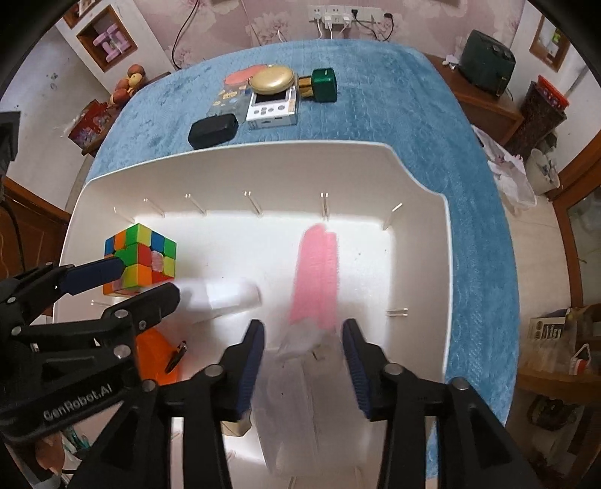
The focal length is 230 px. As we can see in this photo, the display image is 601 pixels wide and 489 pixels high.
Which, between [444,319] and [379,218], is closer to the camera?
[444,319]

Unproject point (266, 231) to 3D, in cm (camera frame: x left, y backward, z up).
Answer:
(3.3, -19.7, 3.0)

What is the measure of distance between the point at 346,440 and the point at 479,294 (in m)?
0.168

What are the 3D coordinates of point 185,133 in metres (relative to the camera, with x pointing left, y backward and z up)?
(0.162, -0.249, 0.181)

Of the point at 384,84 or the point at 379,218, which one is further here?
the point at 384,84

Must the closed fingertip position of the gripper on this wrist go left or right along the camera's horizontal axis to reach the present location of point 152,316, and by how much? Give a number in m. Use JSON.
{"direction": "left", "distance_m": 0.080}

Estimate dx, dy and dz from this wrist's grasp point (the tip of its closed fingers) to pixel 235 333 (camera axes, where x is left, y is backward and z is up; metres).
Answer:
(0.058, -0.052, -0.020)

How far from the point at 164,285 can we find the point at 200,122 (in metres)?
0.215

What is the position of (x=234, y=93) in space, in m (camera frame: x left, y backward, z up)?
(0.085, -0.219, 0.213)

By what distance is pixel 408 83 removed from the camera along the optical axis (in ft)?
0.744

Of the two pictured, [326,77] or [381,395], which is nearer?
[381,395]

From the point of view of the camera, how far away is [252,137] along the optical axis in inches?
8.98

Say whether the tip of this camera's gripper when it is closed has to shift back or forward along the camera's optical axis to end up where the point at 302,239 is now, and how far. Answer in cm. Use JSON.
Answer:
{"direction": "forward", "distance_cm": 6.1}

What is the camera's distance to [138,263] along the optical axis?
0.491 feet

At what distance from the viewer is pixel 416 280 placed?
0.420 feet

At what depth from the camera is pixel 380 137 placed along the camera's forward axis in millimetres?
208

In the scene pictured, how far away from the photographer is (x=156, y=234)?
17.8 cm

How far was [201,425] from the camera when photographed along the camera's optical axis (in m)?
0.049

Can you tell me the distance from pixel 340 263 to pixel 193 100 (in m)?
0.345

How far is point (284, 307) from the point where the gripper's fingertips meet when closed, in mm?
54

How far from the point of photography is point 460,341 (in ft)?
0.508

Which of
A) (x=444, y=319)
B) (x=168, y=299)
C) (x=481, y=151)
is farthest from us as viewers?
(x=481, y=151)

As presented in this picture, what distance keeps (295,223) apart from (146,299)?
0.131 metres

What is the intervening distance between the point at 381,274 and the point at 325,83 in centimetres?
21.7

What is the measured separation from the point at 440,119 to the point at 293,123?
0.181 meters

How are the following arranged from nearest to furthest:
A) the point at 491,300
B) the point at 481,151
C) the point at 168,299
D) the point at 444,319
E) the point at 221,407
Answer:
the point at 221,407 → the point at 444,319 → the point at 168,299 → the point at 491,300 → the point at 481,151

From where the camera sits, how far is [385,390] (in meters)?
0.067
